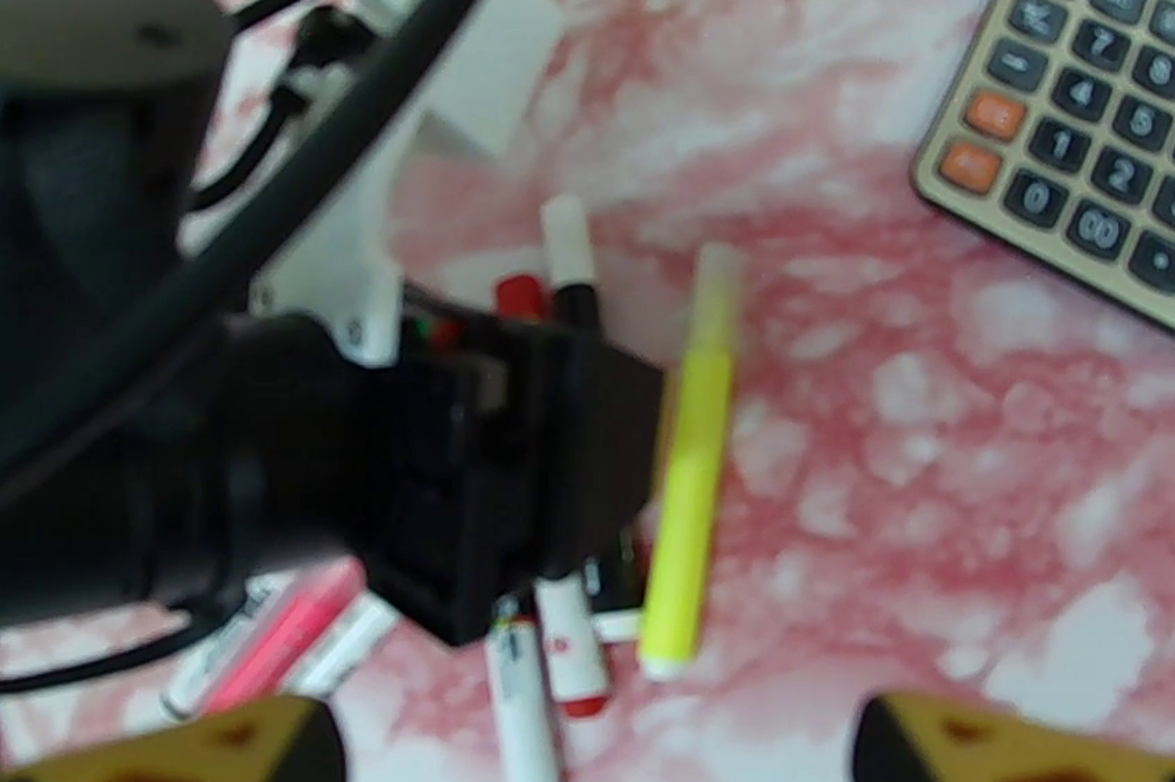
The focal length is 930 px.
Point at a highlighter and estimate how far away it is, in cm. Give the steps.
Position in the image: (693, 488)
Edge pixels: (664, 678), (720, 245)
Apparent size = sqrt((720 - 664)**2 + (678 - 245)**2) = 437 px
Physical size ~ 13.3 cm
Distance from the camera = focal length * physical size / apparent size = 930 * 13.3 / 437 = 28.3 cm
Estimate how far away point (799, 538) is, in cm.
26.2
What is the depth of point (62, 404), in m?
0.09
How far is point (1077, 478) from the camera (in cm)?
23.6
